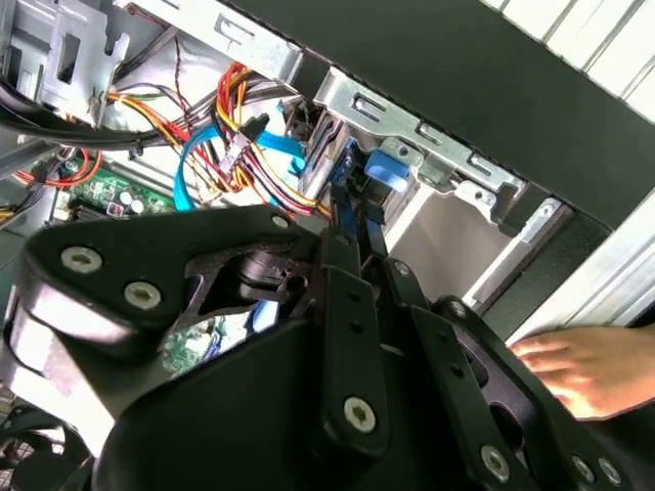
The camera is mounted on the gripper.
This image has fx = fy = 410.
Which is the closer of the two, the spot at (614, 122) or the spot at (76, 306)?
the spot at (76, 306)
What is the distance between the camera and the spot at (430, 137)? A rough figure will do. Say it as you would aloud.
fourteen centimetres
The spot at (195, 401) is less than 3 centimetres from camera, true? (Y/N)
N
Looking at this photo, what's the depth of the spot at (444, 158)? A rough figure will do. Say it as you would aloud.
fourteen centimetres
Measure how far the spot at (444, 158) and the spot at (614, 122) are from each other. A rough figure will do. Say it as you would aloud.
six centimetres
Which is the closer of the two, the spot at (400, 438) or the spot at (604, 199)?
the spot at (400, 438)
